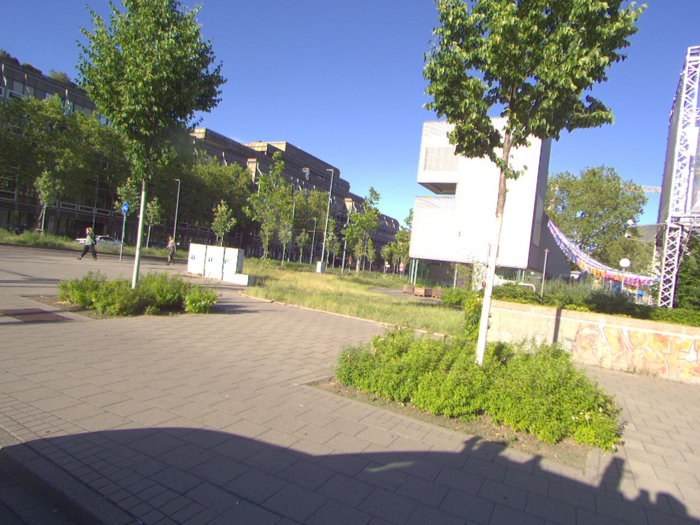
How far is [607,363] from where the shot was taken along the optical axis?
7.61m

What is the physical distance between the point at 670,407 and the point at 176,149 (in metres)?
9.43

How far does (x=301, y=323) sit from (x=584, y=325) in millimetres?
5464

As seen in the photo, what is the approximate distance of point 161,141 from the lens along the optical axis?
914 centimetres

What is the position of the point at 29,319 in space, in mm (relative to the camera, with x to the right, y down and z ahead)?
(-4893, 838, 6807)

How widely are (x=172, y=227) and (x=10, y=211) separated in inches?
1011

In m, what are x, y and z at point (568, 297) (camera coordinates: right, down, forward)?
(6.73, 1.03, 12.97)

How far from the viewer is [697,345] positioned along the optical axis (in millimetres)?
6963

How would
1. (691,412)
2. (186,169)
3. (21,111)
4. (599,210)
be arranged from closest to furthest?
(691,412), (186,169), (21,111), (599,210)

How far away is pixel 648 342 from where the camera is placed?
7.33m

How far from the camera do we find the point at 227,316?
8789 mm

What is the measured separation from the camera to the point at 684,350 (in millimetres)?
7064

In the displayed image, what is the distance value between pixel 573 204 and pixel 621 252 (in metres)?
10.00

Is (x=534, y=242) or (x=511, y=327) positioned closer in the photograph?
(x=511, y=327)

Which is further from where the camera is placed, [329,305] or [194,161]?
[329,305]

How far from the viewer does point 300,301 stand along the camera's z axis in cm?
1224

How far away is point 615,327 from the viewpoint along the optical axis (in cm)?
761

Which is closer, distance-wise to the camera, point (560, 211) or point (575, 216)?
point (575, 216)

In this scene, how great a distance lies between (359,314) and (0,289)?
7.72 metres

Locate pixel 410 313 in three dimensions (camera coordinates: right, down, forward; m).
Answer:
(1.81, 1.48, 12.80)

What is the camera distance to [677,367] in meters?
7.08

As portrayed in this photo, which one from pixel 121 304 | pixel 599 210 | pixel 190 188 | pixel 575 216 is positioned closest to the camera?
pixel 121 304

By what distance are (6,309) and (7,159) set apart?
5489 cm
